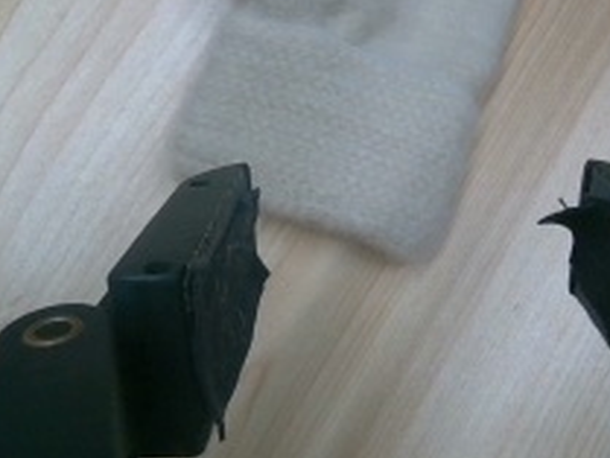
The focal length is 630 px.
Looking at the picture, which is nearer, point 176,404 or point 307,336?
point 176,404

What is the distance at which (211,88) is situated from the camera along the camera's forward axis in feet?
0.550

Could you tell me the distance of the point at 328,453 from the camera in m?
0.164

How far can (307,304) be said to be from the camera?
0.566ft

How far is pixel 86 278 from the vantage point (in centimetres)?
17.4

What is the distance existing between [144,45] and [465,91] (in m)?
0.094

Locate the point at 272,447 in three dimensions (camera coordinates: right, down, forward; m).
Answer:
(-0.008, 0.056, 0.165)

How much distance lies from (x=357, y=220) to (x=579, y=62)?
0.089 metres

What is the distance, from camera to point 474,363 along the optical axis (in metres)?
0.169

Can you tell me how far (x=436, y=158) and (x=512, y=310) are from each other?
0.047 m

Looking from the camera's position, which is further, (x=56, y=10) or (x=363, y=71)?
(x=56, y=10)

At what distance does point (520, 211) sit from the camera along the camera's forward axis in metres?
0.178

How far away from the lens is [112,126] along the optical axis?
0.184m

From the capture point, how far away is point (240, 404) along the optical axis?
167 mm

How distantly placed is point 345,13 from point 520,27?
0.059 metres

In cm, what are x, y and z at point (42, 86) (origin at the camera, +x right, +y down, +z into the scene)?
(-7.4, -4.1, 18.7)

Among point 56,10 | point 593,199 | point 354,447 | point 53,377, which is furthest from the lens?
point 56,10

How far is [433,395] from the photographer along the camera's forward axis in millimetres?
167

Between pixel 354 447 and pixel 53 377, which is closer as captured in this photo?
pixel 53 377

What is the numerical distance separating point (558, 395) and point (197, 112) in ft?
0.407

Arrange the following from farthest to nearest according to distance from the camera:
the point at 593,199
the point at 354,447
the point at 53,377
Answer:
the point at 354,447, the point at 593,199, the point at 53,377

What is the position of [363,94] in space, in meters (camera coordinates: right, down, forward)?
(0.016, -0.036, 0.168)

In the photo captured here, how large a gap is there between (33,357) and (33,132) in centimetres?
12.7
